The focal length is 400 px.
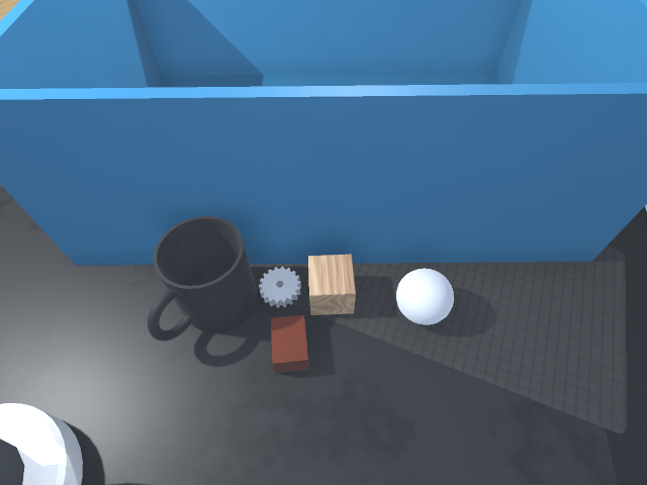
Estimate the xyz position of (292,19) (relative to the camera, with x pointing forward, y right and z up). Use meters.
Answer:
(0.622, -0.047, 0.343)

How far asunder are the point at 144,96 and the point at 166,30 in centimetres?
42.5

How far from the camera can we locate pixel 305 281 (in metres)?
0.455

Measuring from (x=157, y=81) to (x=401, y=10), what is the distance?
1.341ft

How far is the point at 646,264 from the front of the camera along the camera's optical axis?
1508 millimetres

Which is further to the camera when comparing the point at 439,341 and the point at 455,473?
the point at 439,341

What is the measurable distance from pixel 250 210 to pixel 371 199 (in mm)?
118

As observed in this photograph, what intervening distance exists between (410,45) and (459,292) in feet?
1.408

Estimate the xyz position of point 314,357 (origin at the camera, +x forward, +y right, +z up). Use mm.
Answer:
(404, -9, -115)

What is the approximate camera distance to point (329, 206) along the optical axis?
1.276 ft

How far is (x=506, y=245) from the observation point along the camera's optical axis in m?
0.441

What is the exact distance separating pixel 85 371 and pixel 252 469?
0.193 m

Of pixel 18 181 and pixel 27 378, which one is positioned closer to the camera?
pixel 18 181

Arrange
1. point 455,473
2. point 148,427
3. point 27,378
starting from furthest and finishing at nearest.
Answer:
1. point 27,378
2. point 148,427
3. point 455,473

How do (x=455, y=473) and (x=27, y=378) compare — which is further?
(x=27, y=378)

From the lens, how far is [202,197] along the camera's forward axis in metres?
0.378

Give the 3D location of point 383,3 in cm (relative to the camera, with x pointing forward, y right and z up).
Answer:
(60.3, 9.0, 35.7)

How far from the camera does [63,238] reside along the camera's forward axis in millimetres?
429

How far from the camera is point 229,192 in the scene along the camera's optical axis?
0.373 m

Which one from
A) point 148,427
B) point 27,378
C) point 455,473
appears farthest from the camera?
point 27,378

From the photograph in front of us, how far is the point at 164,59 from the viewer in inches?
26.46

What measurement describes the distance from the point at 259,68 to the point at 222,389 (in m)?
0.530

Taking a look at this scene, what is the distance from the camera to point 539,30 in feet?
1.814
